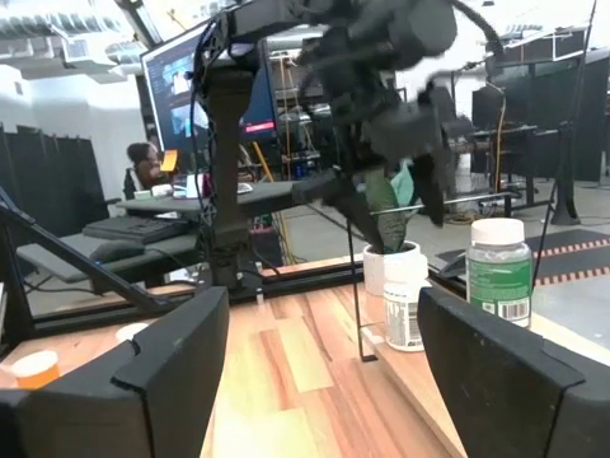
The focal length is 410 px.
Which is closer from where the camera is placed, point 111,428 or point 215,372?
point 111,428

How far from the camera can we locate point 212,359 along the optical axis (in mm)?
89

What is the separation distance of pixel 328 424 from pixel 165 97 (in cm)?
127.4

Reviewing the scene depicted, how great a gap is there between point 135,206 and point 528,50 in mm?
4685

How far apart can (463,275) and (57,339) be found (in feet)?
2.26

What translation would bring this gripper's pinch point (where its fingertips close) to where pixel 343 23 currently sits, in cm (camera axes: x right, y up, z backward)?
(2.7, 19.6, -24.5)

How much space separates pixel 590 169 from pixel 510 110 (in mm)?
1014

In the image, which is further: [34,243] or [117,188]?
[117,188]

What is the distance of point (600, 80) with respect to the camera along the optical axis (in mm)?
4082

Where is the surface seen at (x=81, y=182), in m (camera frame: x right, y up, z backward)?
(-2.602, 0.541, -4.662)

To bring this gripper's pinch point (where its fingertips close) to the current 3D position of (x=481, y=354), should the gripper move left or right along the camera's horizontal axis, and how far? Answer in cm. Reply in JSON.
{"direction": "right", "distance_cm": 2.7}

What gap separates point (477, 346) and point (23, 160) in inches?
190.73

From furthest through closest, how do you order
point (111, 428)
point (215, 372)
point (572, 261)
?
point (572, 261) → point (215, 372) → point (111, 428)

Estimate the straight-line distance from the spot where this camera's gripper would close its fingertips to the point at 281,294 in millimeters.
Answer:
656

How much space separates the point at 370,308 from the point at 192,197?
0.75 metres

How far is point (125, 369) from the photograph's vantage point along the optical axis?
0.201 ft

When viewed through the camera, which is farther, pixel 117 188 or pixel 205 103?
pixel 117 188

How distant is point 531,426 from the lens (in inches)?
2.57

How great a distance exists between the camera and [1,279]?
65.8cm

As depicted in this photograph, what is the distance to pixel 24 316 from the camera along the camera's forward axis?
67.9cm

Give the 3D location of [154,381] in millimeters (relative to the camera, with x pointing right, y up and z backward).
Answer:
(-23, -23, -61)

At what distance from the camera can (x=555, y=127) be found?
3.81m

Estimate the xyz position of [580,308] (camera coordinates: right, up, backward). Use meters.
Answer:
(1.532, -0.443, -2.321)

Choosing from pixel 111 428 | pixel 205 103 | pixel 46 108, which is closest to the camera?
pixel 111 428

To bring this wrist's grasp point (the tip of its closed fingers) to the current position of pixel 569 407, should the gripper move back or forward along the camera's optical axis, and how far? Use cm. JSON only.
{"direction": "back", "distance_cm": 5.2}

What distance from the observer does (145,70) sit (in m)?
1.41

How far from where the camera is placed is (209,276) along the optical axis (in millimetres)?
804
